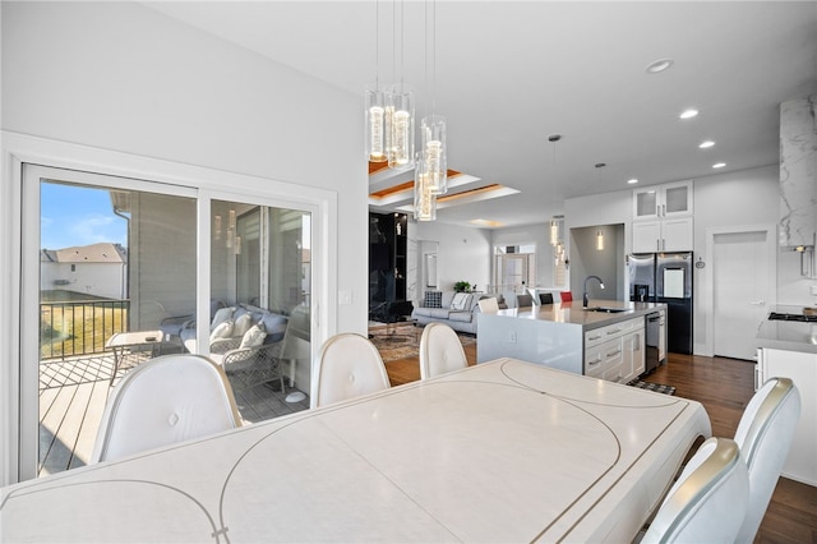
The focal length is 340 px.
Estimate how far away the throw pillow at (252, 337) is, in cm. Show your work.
Opposite edges: (242, 336), (266, 336)
Actual span ≈ 18.4 cm
Span in the image = 266 - 242 = 24 px
Depth = focal length · actual span / span in the image = 340 · 18.4 / 24 = 260.7 cm
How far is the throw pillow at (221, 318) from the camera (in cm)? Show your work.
Opposite edges: (210, 324), (235, 308)
Actual span ≈ 20.6 cm
Span in the image = √((235 - 210)² + (324 - 308)²) = 30 px
Depth = focal length · actual span / span in the image = 340 · 20.6 / 30 = 233.5 cm
